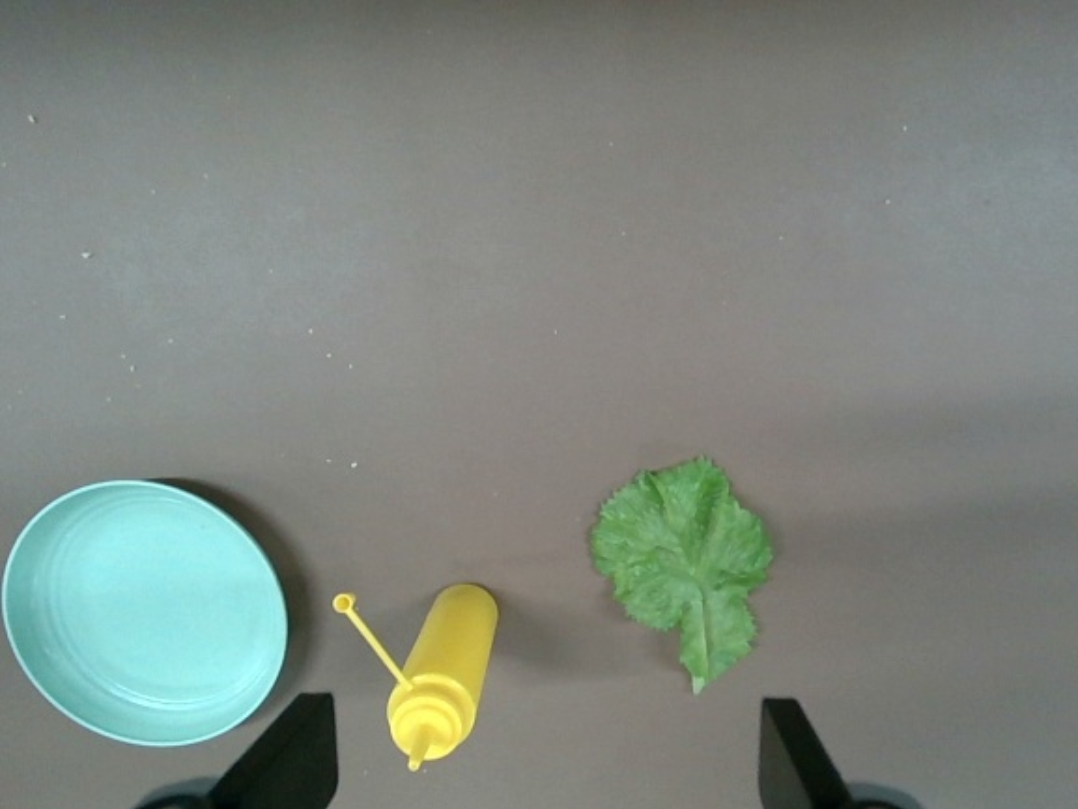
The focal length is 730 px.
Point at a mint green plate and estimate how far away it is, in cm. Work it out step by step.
Pixel: (142, 602)
Opposite edges: (13, 547), (275, 679)
Size in pixels = √((275 - 13)² + (679 - 547)²) = 293 px
Real size ≈ 19.9 cm
Depth = focal length · real size / size in pixels = 730 · 19.9 / 293 = 49.6 cm
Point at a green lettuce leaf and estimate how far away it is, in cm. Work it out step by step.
Pixel: (679, 546)
Opposite edges: (628, 484), (752, 639)
Size in pixels = √((752 - 628)² + (639 - 484)²) = 198 px
Real size ≈ 14.3 cm
Depth = focal length · real size / size in pixels = 730 · 14.3 / 198 = 52.7 cm
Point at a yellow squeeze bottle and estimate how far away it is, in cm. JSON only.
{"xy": [438, 692], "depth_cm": 38.2}
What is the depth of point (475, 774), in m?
0.55
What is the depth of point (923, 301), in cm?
48.1
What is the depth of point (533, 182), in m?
0.47
